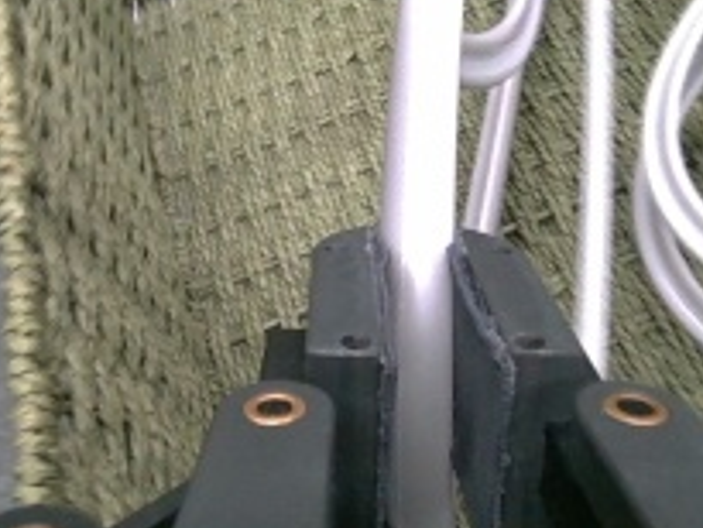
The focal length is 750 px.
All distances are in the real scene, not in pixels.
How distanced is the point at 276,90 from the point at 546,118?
107mm

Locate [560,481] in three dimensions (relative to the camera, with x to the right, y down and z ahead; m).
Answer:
(0.021, 0.022, 0.074)

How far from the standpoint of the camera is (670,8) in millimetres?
280

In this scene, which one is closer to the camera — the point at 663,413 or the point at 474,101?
the point at 663,413

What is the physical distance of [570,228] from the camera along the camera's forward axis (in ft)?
0.82

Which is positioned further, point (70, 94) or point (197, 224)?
point (197, 224)

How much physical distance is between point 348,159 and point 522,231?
70 millimetres

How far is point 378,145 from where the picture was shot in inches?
10.98

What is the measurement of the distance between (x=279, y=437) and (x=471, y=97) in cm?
23.2

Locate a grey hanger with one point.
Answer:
(430,97)

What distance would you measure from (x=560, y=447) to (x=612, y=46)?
0.24 meters

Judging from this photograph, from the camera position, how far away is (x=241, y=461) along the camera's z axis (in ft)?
0.21

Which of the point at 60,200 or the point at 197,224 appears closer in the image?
the point at 60,200

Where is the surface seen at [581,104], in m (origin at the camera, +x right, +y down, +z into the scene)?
(0.083, -0.058, 0.270)

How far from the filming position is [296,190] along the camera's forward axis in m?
0.28

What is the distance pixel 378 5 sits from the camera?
31.1 centimetres

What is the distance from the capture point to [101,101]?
0.810 feet

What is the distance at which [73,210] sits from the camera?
0.581ft
